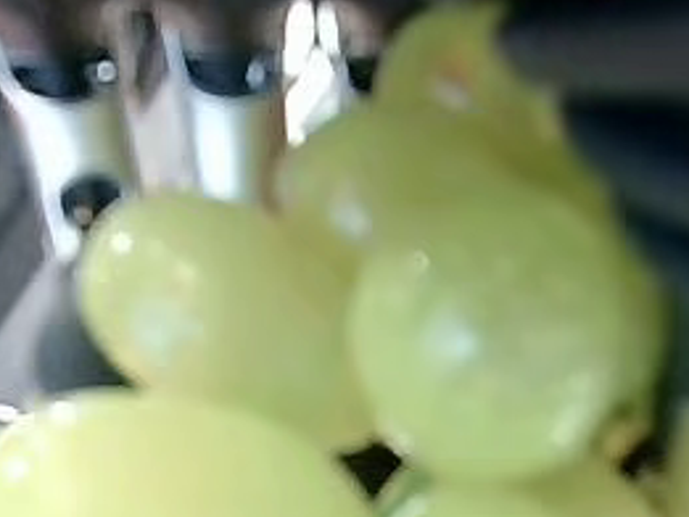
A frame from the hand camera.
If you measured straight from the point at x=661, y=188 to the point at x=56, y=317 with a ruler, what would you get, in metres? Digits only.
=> 0.069
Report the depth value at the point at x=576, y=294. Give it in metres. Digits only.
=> 0.076
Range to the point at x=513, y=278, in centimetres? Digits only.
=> 7.6
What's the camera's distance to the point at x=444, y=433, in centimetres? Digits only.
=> 7.5
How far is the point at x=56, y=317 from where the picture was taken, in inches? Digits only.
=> 3.9
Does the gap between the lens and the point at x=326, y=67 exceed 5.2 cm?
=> Yes.
